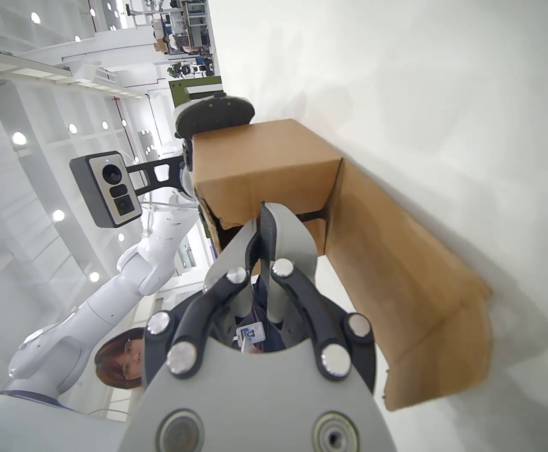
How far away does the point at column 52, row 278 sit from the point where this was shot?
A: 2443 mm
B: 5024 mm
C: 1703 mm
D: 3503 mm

D

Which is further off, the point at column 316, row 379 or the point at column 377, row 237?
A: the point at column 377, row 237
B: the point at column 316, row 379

A

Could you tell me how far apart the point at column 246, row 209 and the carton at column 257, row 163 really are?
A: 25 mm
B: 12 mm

A

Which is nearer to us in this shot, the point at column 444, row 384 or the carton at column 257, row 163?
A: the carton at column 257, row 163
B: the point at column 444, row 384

B

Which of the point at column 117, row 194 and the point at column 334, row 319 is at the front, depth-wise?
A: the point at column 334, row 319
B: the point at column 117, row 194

A

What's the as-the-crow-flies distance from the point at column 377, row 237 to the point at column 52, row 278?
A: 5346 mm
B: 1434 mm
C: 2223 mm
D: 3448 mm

A

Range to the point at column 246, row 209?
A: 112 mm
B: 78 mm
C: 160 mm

A

